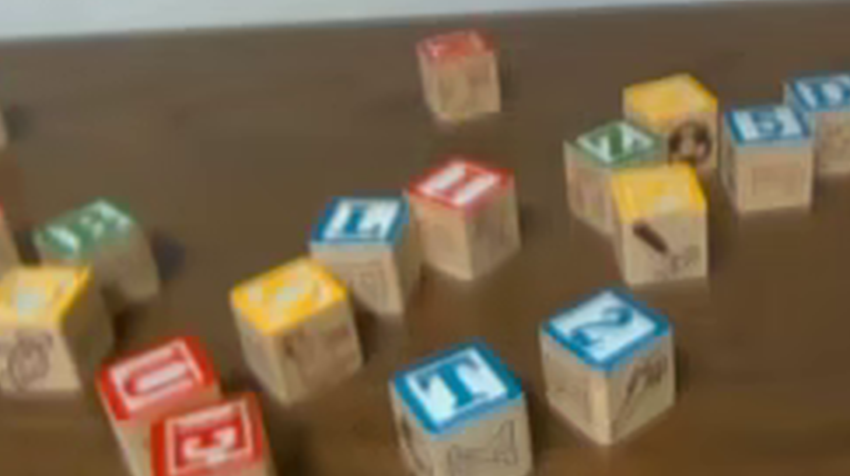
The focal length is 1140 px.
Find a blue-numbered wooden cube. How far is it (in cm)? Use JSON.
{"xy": [603, 341], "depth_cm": 33.4}
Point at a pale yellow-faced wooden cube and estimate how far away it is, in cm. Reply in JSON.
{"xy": [43, 320], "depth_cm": 36.5}
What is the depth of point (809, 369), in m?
0.363
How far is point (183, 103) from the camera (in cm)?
56.2
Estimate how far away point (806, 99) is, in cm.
45.1
